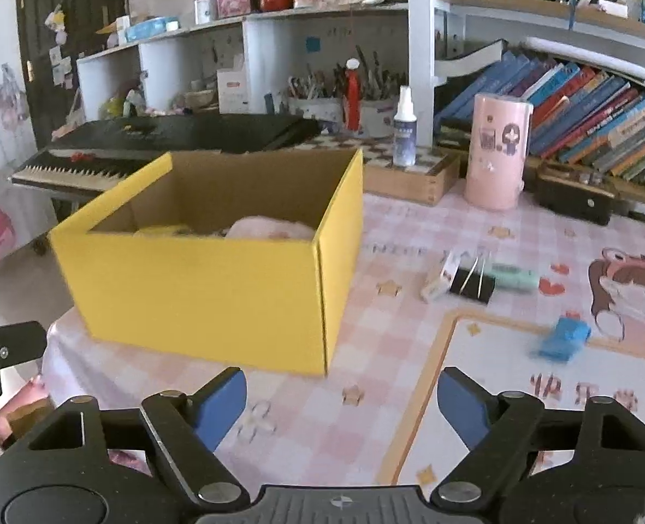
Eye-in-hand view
How much distance separates the camera from the chessboard box seen at x=409, y=175? approx. 22.2 inches
Range to the black binder clip seen at x=471, y=282? approx. 14.9 inches
what depth is the spray bottle seen at x=404, y=132 at approx. 21.7 inches
What's the spatial distance between the pink cylinder seen at x=495, y=151 and the spray bottle seen at x=404, y=132? approx. 5.1 inches
Which of the green tube seen at x=515, y=277 and point x=445, y=431 is the camera farther from? the green tube seen at x=515, y=277
distance camera point x=568, y=69 approx. 21.8 inches
Tell me by how much the pink cylinder seen at x=495, y=151 is farther from the camera than the blue eraser seen at x=561, y=337. approx. 8.5 inches
How much distance separates the camera from point x=266, y=117? approx. 32.5 inches
